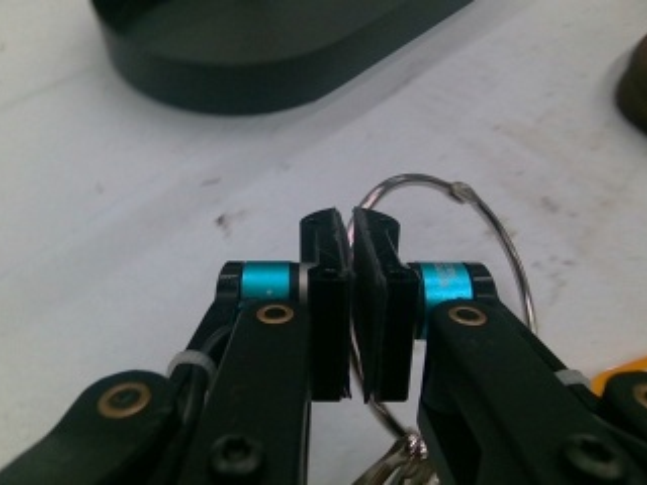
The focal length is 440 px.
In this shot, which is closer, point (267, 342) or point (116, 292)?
point (267, 342)

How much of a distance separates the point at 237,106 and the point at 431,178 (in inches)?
3.94

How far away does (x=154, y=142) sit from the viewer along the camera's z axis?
0.678 feet

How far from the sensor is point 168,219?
7.18 inches

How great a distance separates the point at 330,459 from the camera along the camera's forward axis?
0.136m

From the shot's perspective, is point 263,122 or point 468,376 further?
point 263,122

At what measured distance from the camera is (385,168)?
20.7 centimetres

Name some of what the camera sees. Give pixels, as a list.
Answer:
- wire key ring [474,215]

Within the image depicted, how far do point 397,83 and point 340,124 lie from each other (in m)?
0.048

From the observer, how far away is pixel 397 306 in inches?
3.28

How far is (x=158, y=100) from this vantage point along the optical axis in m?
0.219

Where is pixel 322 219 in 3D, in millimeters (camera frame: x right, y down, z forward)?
(0, -6, 118)

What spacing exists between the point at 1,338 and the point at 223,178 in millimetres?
104

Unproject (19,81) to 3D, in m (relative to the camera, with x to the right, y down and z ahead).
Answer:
(-0.161, -0.085, 0.225)

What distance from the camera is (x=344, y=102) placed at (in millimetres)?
233

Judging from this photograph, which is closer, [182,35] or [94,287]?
[94,287]

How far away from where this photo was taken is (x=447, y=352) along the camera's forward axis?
69 millimetres

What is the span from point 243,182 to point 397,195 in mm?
69
